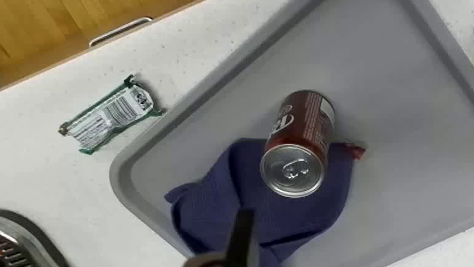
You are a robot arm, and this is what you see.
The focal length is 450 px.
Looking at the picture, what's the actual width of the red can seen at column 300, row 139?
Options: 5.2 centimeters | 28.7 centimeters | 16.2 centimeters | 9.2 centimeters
5.2 centimeters

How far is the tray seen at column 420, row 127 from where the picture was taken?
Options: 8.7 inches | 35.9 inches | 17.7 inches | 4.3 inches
17.7 inches

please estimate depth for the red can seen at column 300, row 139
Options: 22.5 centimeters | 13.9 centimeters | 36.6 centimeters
36.6 centimeters

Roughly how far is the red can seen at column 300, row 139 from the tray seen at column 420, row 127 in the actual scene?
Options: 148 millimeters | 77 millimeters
148 millimeters

